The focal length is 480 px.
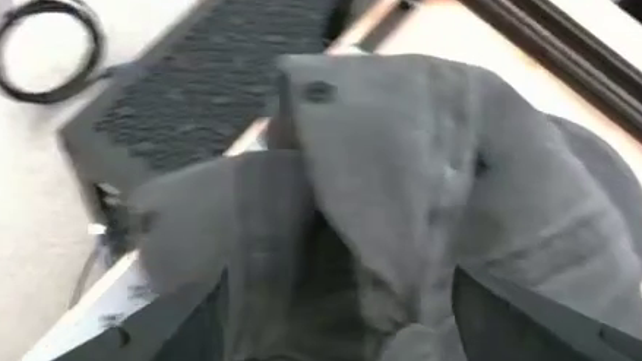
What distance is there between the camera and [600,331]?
0.074 meters

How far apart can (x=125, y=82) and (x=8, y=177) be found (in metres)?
0.692

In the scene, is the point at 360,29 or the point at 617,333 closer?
the point at 617,333

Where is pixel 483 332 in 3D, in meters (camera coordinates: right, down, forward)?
(0.031, 0.030, 0.093)

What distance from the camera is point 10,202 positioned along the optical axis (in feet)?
3.580

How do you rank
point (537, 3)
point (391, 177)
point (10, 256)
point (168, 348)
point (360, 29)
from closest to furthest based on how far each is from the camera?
point (168, 348), point (391, 177), point (360, 29), point (537, 3), point (10, 256)

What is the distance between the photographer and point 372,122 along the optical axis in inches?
5.41

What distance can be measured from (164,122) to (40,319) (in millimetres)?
687

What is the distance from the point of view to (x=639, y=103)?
0.543m

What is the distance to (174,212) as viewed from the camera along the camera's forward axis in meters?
0.143

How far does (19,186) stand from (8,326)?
334 mm

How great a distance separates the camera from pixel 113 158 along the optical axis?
601 millimetres

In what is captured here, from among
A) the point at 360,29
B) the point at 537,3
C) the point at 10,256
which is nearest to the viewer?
the point at 360,29

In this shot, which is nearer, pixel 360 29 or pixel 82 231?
pixel 360 29

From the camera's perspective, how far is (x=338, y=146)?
5.31 inches

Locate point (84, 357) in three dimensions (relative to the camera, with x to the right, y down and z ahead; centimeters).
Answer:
(-3.2, 2.4, 6.2)

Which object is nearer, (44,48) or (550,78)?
(550,78)

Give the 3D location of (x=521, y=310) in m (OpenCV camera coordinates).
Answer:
(0.034, 0.022, 0.081)

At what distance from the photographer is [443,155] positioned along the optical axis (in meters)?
0.140

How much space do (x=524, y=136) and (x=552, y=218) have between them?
26mm

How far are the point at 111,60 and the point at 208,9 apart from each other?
0.690 meters

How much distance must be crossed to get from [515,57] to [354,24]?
0.182m

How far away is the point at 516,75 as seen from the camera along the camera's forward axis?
52.0 cm
